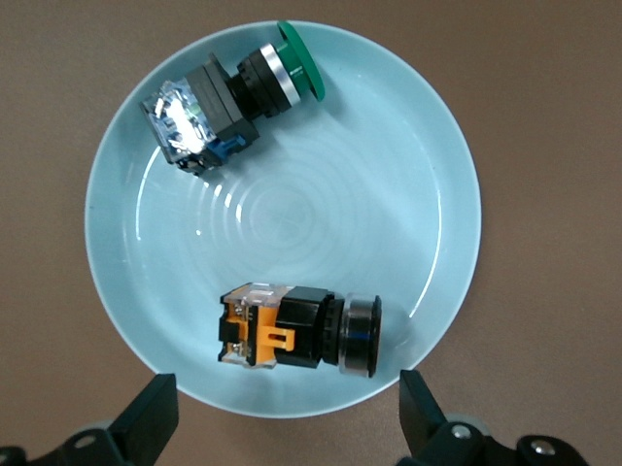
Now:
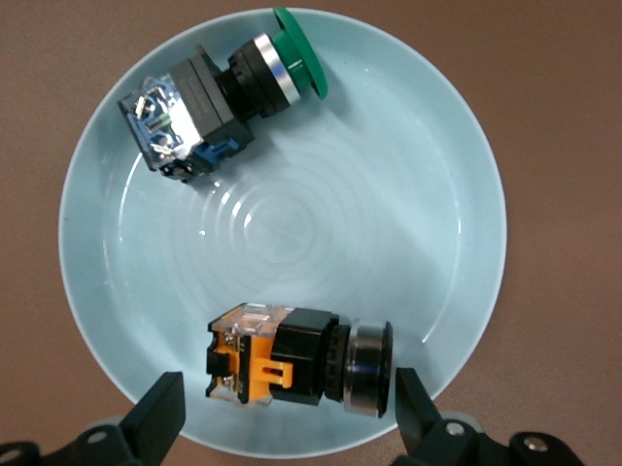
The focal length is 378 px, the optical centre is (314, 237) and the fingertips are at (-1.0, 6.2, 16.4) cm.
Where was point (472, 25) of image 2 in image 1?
[454, 36]
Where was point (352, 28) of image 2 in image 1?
[346, 39]
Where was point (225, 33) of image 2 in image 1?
[235, 43]
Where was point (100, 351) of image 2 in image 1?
[122, 325]
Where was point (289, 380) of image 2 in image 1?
[291, 344]
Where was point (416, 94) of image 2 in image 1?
[403, 97]
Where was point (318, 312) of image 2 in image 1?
[316, 289]
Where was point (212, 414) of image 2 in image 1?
[223, 378]
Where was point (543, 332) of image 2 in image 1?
[514, 308]
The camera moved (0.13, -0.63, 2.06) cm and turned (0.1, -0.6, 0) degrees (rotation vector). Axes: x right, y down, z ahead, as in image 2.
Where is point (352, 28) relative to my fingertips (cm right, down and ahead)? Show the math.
Match in image 1: (346, 39)
Lens distortion: small
Corrected for the turn = (346, 39) rotated by (-0.1, 0.6, 0) degrees = (350, 40)
Shift in y = 40 - 28 = 12 px
Pixels from centre = 40 - 237 = -197 px
Depth = (focal length * move down - pixels from centre * move ahead) / shift = (378 * (-0.63) - (-197) * 2.06) / 12 = (-238.14 - (-405.82)) / 12 = 167.68 / 12 = 14.0 cm
Right of the camera = (x - centre x) * depth / focal length = (352 - 314) * 14.0 / 378 = 1.4 cm
Down from the camera = (y - centre y) * depth / focal length = (28 - 237) * 14.0 / 378 = -7.7 cm
Offset = (right, down, depth) - fingertips = (1.4, -7.7, 14.0) - (-1.0, 6.2, 16.4) = (2.4, -13.9, -2.4) cm
Is that point where the fingertips would close? no
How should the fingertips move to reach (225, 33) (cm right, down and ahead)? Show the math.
Match in image 1: (235, 43)
Lens distortion: small
Corrected for the turn = (235, 43) rotated by (-0.1, 0.6, 0) degrees = (239, 44)
Shift in x = 239 - 225 = 14 px
Pixels from centre = 239 - 314 = -75 px
Depth = (focal length * move right - pixels from centre * move ahead) / shift = (378 * 0.13 - (-75) * 2.06) / 14 = (49.14 - (-154.5)) / 14 = 203.64 / 14 = 14.5 cm
Right of the camera = (x - centre x) * depth / focal length = (225 - 314) * 14.5 / 378 = -3.4 cm
Down from the camera = (y - centre y) * depth / focal length = (33 - 237) * 14.5 / 378 = -7.8 cm
Offset = (right, down, depth) - fingertips = (-3.4, -7.8, 14.5) - (-1.0, 6.2, 16.4) = (-2.4, -14.0, -1.9) cm
Is that point where the fingertips would close? no
